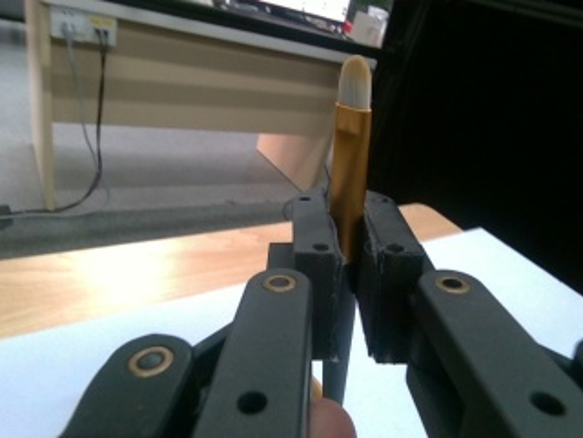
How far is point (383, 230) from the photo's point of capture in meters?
0.090

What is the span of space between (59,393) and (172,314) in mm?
86

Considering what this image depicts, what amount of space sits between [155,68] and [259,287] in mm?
1469

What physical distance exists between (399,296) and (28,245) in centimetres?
151.0

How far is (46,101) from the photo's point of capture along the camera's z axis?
49.42 inches

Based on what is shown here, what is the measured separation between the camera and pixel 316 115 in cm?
184.7

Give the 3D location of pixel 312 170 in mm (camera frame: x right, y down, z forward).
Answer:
(109, -245, 2015)

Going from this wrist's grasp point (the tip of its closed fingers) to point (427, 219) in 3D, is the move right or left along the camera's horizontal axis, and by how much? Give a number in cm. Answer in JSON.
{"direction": "right", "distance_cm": 19.6}

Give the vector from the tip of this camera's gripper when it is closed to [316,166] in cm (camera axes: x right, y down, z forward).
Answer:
(11.3, -26.2, 187.3)

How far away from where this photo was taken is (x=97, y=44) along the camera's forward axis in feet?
3.990

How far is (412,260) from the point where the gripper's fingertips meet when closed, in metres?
0.034

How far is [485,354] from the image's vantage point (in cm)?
5.5

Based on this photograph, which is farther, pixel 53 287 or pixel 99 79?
pixel 99 79

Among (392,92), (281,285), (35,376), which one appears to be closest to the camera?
(281,285)

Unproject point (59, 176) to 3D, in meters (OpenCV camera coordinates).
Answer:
(-0.966, -0.178, 1.661)

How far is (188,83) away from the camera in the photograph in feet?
4.770

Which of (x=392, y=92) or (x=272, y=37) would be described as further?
(x=392, y=92)

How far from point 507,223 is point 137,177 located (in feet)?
4.951

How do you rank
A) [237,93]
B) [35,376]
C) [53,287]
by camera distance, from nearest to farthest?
[35,376] < [53,287] < [237,93]

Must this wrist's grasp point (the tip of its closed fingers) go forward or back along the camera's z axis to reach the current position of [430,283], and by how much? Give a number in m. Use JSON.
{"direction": "back", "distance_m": 0.038}

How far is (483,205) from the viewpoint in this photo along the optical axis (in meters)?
1.259

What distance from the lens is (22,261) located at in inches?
12.74

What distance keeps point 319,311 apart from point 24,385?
0.730 feet

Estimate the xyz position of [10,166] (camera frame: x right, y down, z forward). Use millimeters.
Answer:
(-1159, -214, 1645)

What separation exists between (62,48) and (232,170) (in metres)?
1.027

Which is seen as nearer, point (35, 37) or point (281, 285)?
point (281, 285)

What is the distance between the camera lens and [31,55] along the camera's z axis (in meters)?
1.407
